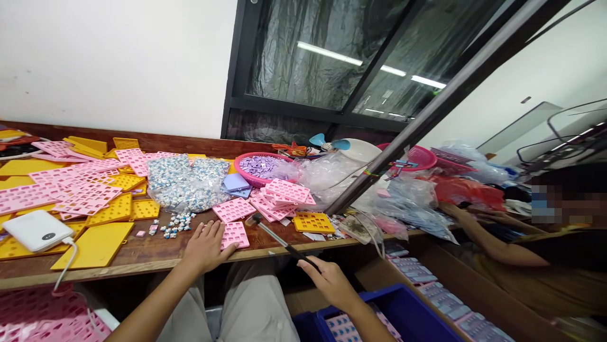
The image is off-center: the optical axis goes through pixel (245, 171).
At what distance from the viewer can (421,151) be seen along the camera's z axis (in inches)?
41.51

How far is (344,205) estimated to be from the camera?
0.578m

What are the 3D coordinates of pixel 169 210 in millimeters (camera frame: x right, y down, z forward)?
(-261, 178, 516)

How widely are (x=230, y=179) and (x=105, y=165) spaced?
20.62 inches

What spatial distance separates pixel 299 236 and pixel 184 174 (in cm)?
53.9

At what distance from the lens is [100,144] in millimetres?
715

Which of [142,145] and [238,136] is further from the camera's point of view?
[238,136]

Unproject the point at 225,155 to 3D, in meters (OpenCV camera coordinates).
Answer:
(-0.126, -0.139, 0.961)

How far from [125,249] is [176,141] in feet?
2.112

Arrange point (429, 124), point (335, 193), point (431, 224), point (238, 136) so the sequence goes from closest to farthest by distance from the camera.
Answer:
point (429, 124), point (335, 193), point (431, 224), point (238, 136)

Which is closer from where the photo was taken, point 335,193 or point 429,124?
point 429,124

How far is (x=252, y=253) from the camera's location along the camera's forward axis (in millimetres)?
421

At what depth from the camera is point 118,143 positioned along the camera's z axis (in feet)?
2.473

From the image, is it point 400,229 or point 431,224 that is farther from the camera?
point 431,224

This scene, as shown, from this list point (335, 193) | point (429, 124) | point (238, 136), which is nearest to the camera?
point (429, 124)

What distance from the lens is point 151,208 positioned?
52.1 centimetres

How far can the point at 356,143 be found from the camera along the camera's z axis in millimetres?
1035

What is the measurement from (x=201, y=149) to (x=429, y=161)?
155.3cm

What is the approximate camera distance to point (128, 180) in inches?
23.75

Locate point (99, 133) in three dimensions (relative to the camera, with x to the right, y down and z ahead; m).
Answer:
(-0.679, -0.234, 0.702)

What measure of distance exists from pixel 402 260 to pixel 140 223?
3.592 ft

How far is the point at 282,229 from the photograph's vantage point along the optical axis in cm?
52.9

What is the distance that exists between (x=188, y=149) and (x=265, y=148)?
470 mm
